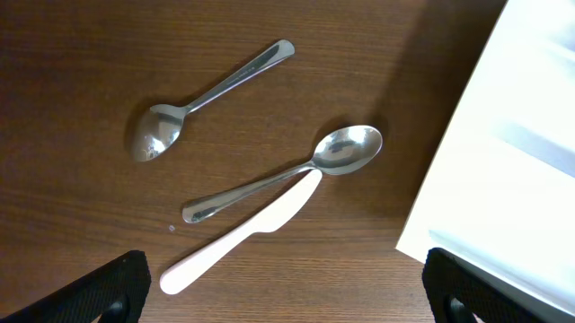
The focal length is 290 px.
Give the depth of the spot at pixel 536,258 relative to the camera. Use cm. The distance from the camera to the spot at pixel 536,258 is 27.6 centimeters.
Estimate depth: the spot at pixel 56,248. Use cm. From the viewpoint of this photo, the spot at pixel 56,248 is 26.4 centimeters away.
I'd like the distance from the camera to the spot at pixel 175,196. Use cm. The picture puts the spot at pixel 175,196 at a depth of 27.2 centimeters.
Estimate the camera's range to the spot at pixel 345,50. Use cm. The spot at pixel 345,50 has a depth from the camera of 29.4 centimeters.
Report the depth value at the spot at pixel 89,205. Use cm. The spot at pixel 89,205 is at a depth of 26.9 centimeters.
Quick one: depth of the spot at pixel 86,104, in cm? The estimated depth of the spot at pixel 86,104 from the camera is 27.8 centimeters.
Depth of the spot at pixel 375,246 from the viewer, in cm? From where the picture was taken, the spot at pixel 375,246 is about 27.4 centimeters away.
